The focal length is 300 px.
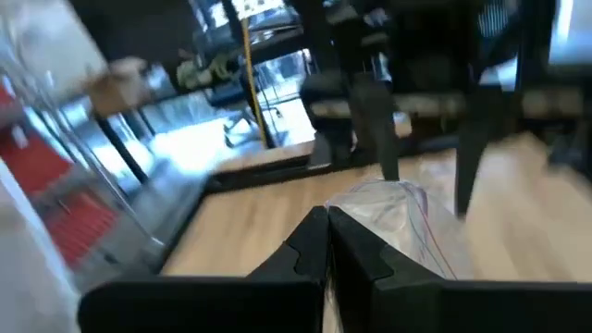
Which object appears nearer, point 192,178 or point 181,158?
point 192,178

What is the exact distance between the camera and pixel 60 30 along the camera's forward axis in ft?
9.17

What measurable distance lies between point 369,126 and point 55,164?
1620 millimetres

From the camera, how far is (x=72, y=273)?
129.4 centimetres

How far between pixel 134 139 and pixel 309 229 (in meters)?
4.19

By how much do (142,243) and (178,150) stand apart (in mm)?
1649

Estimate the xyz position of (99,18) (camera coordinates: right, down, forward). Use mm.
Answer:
(-1871, -1419, 2781)

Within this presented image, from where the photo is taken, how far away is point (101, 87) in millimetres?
1951

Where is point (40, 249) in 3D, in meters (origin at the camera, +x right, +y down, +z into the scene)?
(-0.918, 0.284, 1.052)

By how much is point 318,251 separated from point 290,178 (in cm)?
65.1

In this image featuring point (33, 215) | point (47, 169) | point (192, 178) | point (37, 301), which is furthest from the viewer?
point (192, 178)

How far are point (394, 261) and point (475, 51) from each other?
0.585 feet

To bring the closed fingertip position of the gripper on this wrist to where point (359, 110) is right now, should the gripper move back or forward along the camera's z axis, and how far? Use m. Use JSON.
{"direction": "forward", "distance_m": 0.094}

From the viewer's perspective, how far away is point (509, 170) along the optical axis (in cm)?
52.1

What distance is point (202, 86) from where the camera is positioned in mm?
1952

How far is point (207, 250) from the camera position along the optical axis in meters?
0.60

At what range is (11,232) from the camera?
1015 millimetres

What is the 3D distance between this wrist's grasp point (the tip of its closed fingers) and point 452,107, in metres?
0.14

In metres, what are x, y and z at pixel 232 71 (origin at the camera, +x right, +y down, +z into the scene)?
(-0.416, -0.612, 1.877)

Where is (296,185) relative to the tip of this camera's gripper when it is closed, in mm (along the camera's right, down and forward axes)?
(-16, 18, 585)

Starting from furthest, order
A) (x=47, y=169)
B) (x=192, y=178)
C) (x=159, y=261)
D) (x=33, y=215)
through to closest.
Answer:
(x=192, y=178)
(x=47, y=169)
(x=33, y=215)
(x=159, y=261)

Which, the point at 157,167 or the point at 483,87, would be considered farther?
the point at 157,167

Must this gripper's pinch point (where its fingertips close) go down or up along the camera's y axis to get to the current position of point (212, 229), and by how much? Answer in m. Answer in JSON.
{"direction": "down", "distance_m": 0.113}

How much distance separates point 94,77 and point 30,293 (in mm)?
1366

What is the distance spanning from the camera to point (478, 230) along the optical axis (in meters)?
0.44

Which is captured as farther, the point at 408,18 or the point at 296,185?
the point at 296,185

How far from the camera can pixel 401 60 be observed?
0.672 feet
